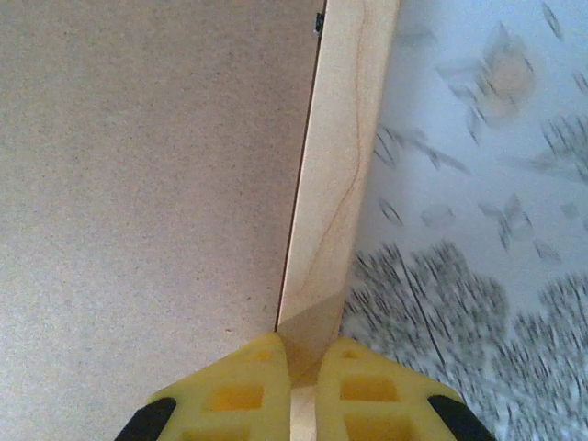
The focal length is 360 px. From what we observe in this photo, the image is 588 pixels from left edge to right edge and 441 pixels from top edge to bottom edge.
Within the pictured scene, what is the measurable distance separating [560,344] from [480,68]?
76mm

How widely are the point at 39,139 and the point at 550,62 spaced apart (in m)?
0.137

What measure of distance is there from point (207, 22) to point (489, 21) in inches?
2.72

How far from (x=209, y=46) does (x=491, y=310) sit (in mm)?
103

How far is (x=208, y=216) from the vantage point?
4.00 inches

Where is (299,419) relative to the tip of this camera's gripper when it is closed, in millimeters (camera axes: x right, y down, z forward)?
(-1, 17, 2)

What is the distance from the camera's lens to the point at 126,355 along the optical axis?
0.114 meters

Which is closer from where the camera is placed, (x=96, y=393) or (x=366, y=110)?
(x=366, y=110)

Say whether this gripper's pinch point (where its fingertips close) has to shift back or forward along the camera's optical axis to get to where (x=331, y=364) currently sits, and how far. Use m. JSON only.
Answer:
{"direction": "back", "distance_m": 0.017}

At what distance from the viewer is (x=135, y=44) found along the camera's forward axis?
95mm

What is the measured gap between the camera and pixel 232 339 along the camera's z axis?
0.108 metres

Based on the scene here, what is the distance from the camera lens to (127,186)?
103 millimetres

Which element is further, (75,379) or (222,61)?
(75,379)

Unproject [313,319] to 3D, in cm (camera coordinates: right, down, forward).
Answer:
(0.4, 2.5, 9.0)

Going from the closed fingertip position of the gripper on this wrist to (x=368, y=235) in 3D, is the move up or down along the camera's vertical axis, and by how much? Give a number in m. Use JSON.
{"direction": "up", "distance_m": 0.031}

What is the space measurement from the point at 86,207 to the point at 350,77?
0.274ft

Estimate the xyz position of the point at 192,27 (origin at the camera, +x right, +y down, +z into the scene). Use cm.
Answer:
(-2.7, -5.0, 9.2)

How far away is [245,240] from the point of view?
0.333ft

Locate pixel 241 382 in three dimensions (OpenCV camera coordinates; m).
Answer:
(-0.011, 0.032, 0.071)

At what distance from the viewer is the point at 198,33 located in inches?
3.64

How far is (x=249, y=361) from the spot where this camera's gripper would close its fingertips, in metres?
0.020

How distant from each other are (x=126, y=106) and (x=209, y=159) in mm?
28

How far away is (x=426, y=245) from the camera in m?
0.095

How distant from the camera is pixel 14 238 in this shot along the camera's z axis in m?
0.111

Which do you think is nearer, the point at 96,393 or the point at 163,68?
the point at 163,68
